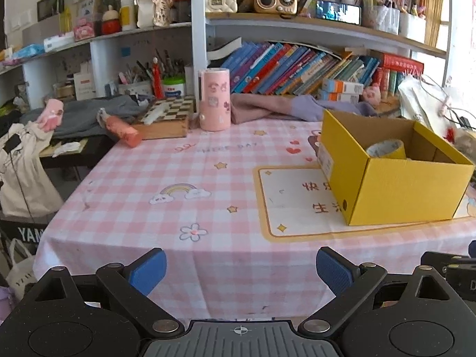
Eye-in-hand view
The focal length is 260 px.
[INFO] range to the pink cylinder cup @ (214, 104): 63.4 cm
[INFO] the pink cylinder cup @ (214, 104) width: 8.0 cm
[INFO] distance the pink cylinder cup @ (214, 104) to the orange-pink bottle @ (122, 129): 24.3 cm
[INFO] camera-to-chessboard box @ (167, 119) distance: 62.7 cm
[INFO] camera range to the orange-pink bottle @ (122, 129): 58.0 cm
